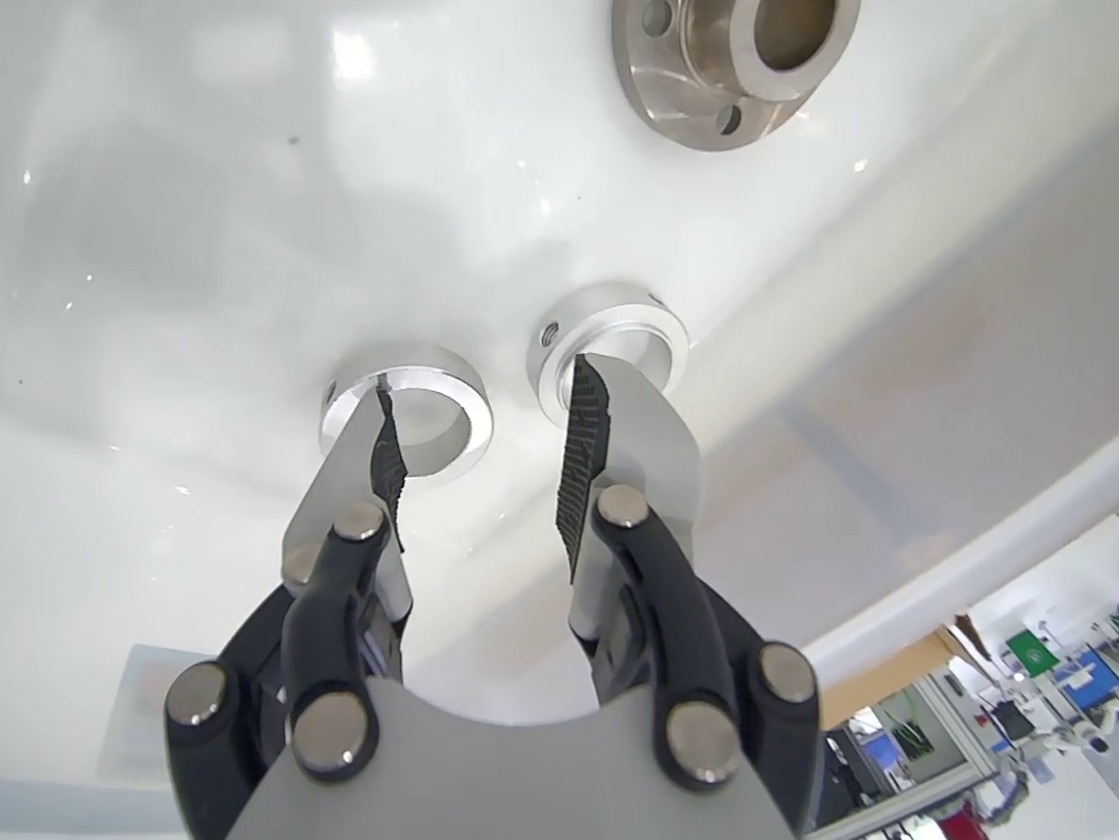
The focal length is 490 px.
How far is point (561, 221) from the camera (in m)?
0.13
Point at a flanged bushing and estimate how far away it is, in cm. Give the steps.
Location: (669, 53)
Endpoints: (611, 15), (858, 15)
Apparent size = 858 − 611 = 247 px
Actual size ≈ 4.7 cm
Distance = focal length × actual size / apparent size = 490 × 4.7 / 247 = 9.3 cm
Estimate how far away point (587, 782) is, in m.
0.05
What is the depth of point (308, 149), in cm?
10.1
